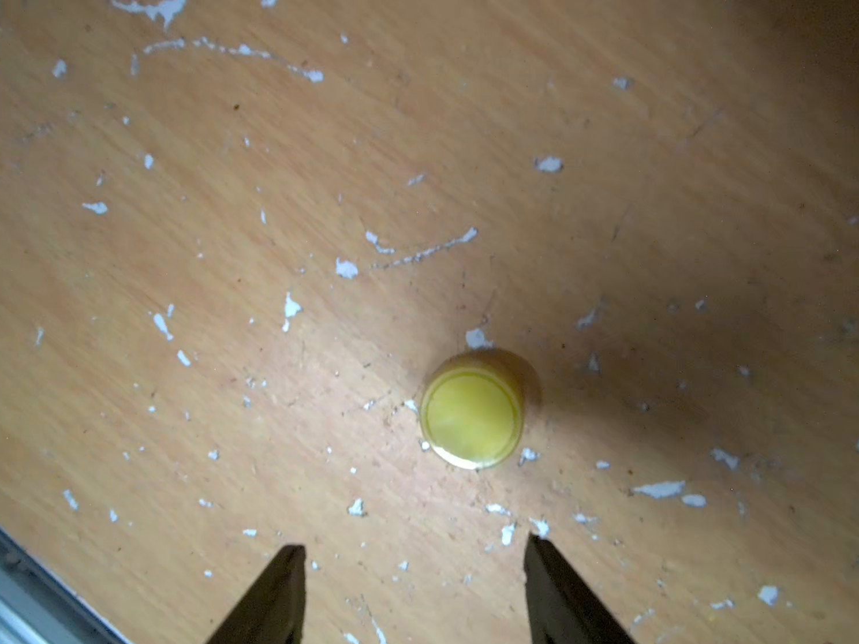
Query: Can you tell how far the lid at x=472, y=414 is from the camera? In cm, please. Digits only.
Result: 12.2
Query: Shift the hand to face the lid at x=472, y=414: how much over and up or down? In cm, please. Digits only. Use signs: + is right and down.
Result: +2.0, -1.5
